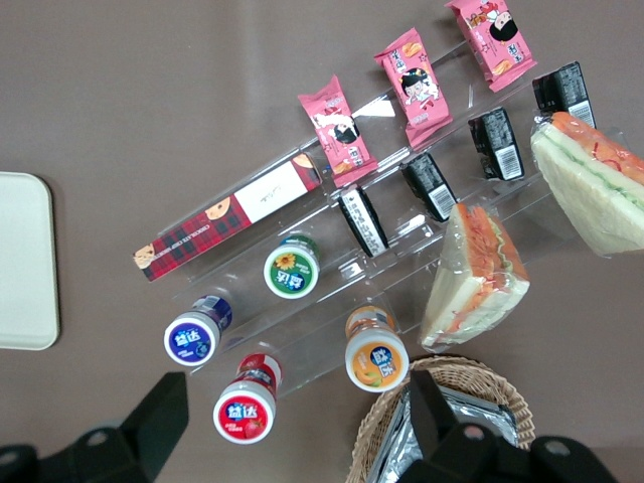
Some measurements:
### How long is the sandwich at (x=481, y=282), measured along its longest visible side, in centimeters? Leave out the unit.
12.4

